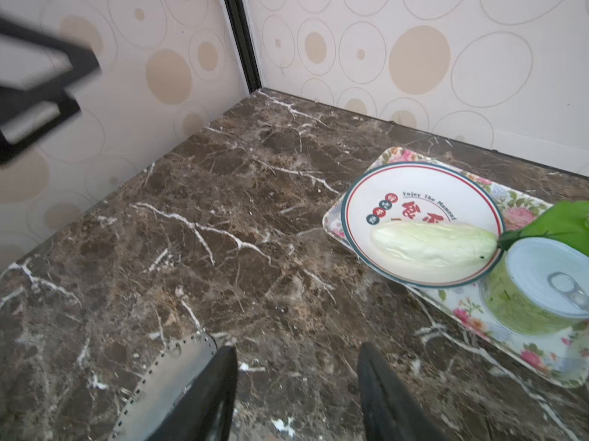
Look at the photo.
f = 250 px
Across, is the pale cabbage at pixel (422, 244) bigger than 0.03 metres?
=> yep
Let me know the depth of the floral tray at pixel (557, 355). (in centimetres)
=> 24.1 centimetres
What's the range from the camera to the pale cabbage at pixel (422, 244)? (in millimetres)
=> 281 millimetres
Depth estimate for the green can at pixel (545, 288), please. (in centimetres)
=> 22.3 centimetres
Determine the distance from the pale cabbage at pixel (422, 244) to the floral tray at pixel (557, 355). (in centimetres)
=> 15.5 centimetres
